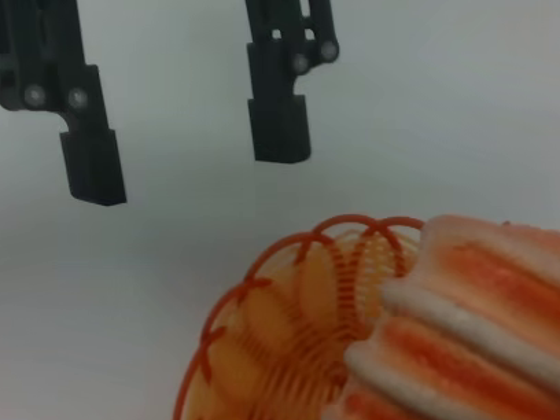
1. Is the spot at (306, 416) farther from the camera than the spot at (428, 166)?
No.
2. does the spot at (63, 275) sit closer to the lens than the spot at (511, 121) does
Yes.
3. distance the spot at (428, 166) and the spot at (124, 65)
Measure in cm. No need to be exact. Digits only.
15
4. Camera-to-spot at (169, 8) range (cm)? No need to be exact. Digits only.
39
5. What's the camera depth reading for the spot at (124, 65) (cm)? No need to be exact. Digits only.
37
